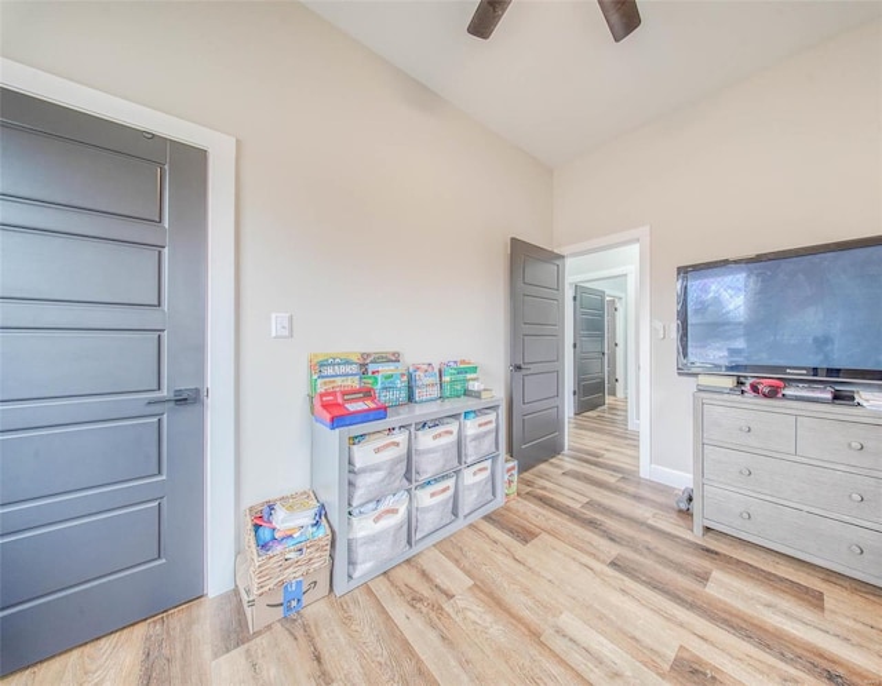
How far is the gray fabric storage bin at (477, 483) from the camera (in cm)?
197.5
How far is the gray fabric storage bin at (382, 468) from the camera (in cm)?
148.2
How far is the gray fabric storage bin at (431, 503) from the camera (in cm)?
173.4
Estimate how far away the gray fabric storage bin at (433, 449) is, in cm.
174.3
